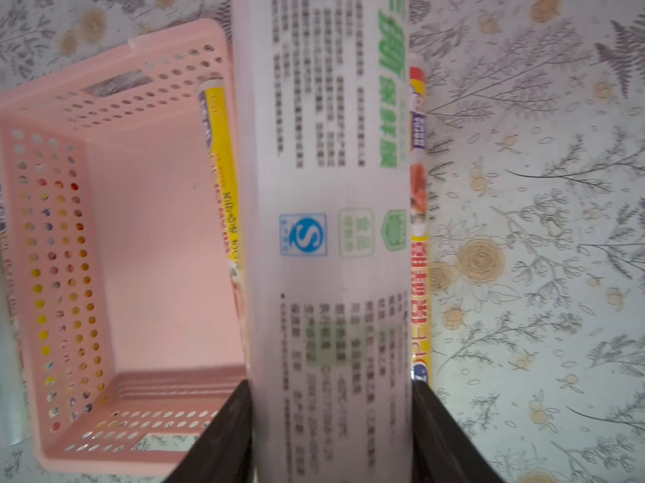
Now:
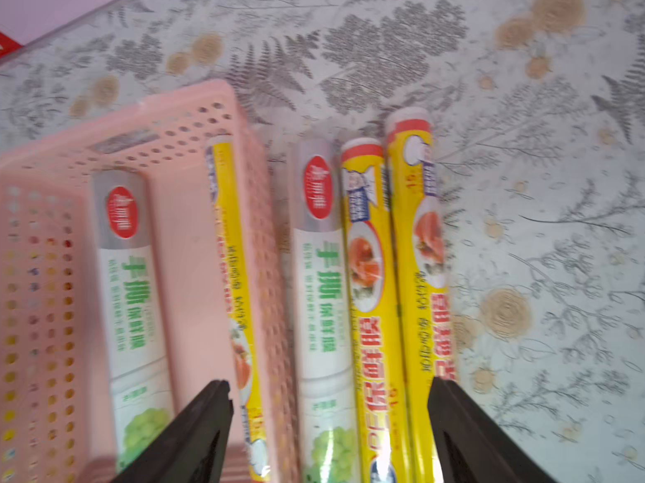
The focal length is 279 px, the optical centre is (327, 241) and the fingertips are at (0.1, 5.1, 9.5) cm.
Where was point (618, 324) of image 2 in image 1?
[581, 273]
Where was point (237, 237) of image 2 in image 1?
[232, 184]
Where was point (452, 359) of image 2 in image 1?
[425, 298]
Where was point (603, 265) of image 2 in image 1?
[577, 219]
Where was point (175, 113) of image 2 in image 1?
[167, 55]
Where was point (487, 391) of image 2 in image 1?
[456, 328]
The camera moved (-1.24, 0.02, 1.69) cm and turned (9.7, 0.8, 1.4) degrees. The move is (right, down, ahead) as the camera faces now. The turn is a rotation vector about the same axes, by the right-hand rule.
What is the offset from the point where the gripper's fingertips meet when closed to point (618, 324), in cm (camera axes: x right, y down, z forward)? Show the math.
Same point in image 1: (581, 273)
Lens distortion: small
With the camera's turn undone = (581, 273) rotated by (-9.7, -0.8, -1.4) degrees = (583, 315)
Shift in x = 583 - 618 = -35 px
Pixels from centre = 583 - 327 = 256 px
Depth = (focal length * move right - pixels from centre * move ahead) / shift = (279 * (-1.24) - 256 * 1.69) / (-35) = (-345.96 - 432.64) / (-35) = -778.6 / (-35) = 22.2 cm
Right of the camera: about 23.2 cm
Down from the camera: about 6.2 cm
From the fingertips = (right, down, depth) - fingertips = (23.2, 6.2, 22.2) - (0.1, 5.1, 9.5) = (23.1, 1.1, 12.7) cm
Would closing now pinch that exact spot? no
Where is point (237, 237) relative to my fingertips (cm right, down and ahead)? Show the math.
Same point in image 1: (232, 184)
Lens distortion: small
With the camera's turn undone = (232, 184) rotated by (-9.7, -0.8, -1.4) degrees = (229, 234)
Shift in x = 229 - 237 = -8 px, too small to triangulate
Depth: about 24.6 cm
Right of the camera = (x - centre x) * depth / focal length = (237 - 327) * 24.6 / 279 = -7.9 cm
Down from the camera = (y - centre y) * depth / focal length = (237 - 241) * 24.6 / 279 = -0.4 cm
From the fingertips = (right, down, depth) - fingertips = (-7.9, -0.4, 24.6) - (0.1, 5.1, 9.5) = (-8.0, -5.5, 15.1) cm
Would closing now pinch that exact spot? no
